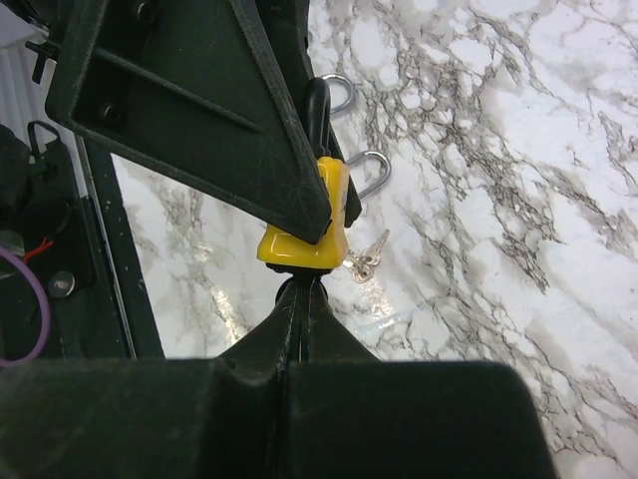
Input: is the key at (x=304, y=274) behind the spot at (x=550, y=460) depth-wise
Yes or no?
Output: Yes.
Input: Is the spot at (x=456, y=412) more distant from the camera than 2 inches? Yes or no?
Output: No.
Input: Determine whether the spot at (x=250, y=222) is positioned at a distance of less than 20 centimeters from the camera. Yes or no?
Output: No.
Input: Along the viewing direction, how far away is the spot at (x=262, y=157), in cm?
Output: 11.5 centimeters.
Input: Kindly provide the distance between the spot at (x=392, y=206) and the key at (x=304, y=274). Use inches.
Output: 11.9 inches.
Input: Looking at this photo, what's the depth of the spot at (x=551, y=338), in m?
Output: 0.368 meters.
